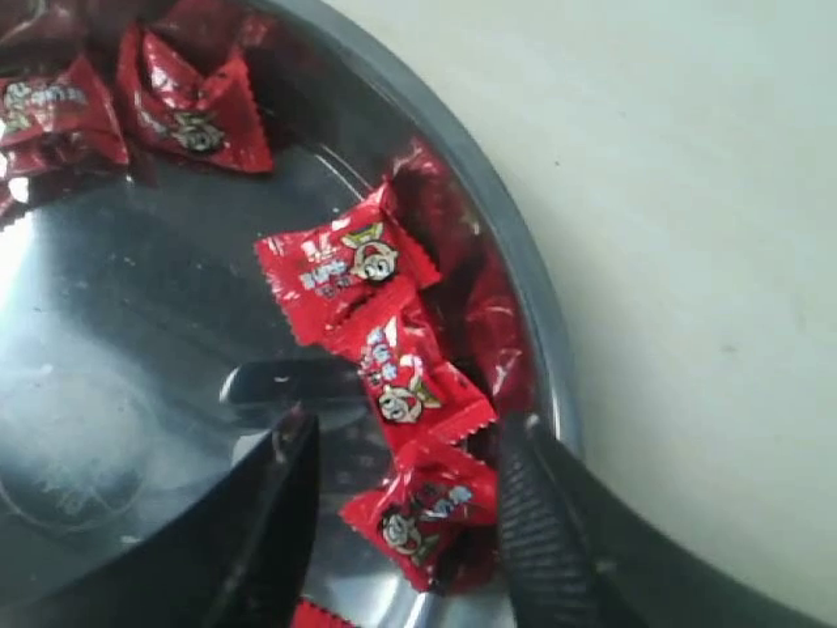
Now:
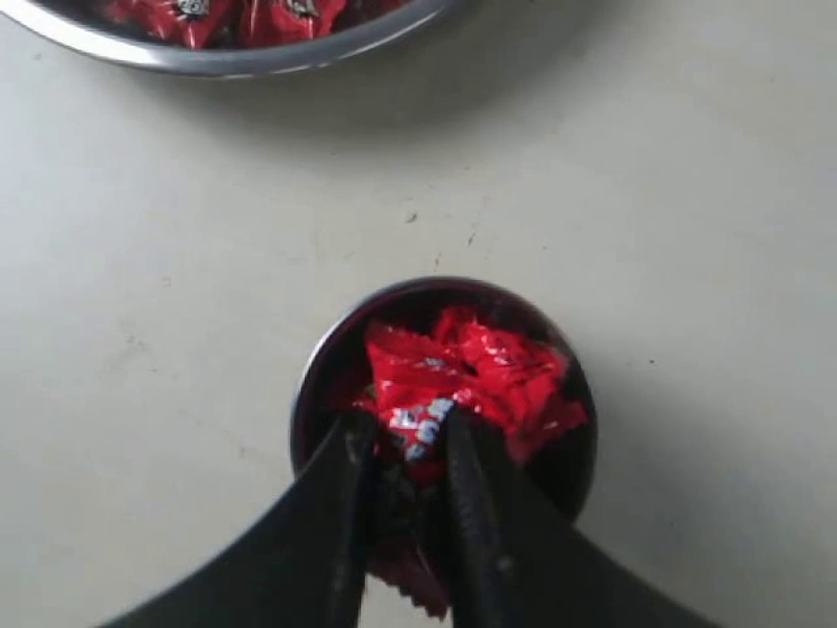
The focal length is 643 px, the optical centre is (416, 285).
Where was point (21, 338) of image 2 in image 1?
out of view
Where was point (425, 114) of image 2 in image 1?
out of view
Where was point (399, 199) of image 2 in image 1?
out of view
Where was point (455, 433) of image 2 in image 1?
on the gripper
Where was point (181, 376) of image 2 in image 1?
out of view
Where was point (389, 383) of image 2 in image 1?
moved
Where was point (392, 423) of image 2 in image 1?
moved
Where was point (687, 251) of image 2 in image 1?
out of view
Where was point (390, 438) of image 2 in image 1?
moved
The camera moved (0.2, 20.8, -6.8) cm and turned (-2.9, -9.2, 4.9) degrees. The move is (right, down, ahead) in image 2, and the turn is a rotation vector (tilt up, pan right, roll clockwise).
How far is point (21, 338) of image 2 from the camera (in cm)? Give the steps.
Same point in image 1: out of view, so can't triangulate
Depth ≈ 22.2 cm
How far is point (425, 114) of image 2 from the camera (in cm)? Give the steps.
Same point in image 1: out of view, so can't triangulate
Depth ≈ 22.5 cm
